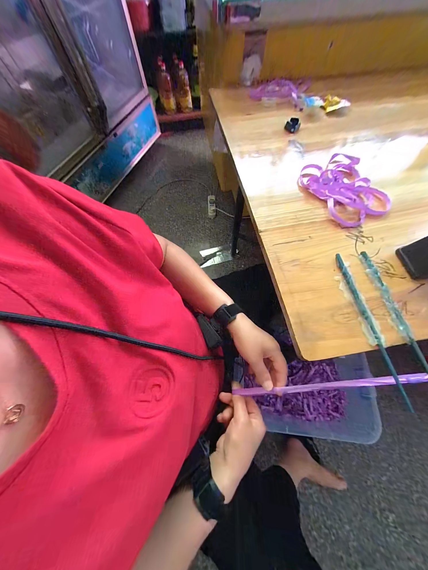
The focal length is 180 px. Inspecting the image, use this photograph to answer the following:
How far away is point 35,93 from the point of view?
1.210m

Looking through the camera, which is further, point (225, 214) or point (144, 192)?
point (144, 192)

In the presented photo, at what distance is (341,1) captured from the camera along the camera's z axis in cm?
51.8

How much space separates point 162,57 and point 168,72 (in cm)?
19.7

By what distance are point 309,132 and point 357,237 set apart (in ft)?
1.178

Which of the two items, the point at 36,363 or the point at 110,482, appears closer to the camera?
the point at 36,363

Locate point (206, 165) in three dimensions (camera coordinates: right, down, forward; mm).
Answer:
(-54, -850, 1299)

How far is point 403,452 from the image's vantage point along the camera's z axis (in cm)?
79.0

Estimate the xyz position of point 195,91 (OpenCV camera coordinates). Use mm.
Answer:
(-179, -1867, 1767)

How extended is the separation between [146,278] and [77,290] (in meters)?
0.079

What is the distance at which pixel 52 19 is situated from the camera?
2.875 feet

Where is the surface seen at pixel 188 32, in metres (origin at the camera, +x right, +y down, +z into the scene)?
(-0.207, -2.053, 1.488)

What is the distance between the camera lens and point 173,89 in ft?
5.663

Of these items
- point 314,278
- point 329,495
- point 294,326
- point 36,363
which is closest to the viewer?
point 36,363

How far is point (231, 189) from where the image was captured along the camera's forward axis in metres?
1.231

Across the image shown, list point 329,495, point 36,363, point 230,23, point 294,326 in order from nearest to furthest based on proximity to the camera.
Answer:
point 36,363, point 294,326, point 230,23, point 329,495

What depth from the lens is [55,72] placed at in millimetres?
1090

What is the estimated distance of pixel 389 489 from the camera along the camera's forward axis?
0.745 metres

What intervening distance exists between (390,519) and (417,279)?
3.449 ft

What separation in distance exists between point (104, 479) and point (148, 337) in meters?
0.114

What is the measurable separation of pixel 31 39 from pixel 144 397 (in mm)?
1836

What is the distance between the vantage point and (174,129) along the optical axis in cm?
178.4
